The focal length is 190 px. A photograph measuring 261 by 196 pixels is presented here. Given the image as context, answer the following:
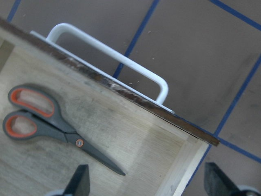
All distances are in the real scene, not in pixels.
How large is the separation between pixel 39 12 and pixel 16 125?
23.1 centimetres

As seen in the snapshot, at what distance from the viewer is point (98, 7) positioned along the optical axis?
370 mm

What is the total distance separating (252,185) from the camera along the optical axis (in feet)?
1.353

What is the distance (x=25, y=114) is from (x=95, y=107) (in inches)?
3.81

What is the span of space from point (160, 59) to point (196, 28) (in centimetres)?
9.2

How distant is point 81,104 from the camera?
27.4cm

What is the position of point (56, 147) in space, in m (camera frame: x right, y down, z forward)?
(-0.108, 0.071, 0.274)

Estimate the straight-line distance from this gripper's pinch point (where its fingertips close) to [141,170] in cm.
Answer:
12.9

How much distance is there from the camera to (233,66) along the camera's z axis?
0.382 m

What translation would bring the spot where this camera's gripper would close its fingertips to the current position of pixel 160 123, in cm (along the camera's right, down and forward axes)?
(2.8, -2.3, 10.2)

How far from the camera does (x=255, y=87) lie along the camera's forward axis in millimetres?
387

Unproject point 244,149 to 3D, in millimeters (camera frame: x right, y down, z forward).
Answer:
(241, 109, 403)

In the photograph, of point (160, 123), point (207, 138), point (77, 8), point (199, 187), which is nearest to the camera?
point (207, 138)

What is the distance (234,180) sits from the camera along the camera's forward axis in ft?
1.350

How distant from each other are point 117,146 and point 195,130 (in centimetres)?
11.6

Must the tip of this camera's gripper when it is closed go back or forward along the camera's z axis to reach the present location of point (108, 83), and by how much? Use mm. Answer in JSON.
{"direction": "forward", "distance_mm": 52}

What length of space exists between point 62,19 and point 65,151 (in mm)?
256

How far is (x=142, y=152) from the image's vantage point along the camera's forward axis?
0.279 meters

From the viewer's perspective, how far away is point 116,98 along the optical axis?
257 millimetres

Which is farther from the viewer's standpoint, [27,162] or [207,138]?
[27,162]

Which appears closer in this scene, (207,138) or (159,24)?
(207,138)

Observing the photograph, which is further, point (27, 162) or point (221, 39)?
point (221, 39)

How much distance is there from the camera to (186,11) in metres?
0.370

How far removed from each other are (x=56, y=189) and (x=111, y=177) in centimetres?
8.2

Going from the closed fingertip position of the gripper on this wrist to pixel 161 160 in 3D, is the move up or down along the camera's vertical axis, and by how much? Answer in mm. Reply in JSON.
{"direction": "down", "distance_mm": 34}

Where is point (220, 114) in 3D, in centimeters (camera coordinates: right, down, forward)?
(18.5, 3.4, 39.4)

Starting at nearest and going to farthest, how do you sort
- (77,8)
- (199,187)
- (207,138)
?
(207,138)
(77,8)
(199,187)
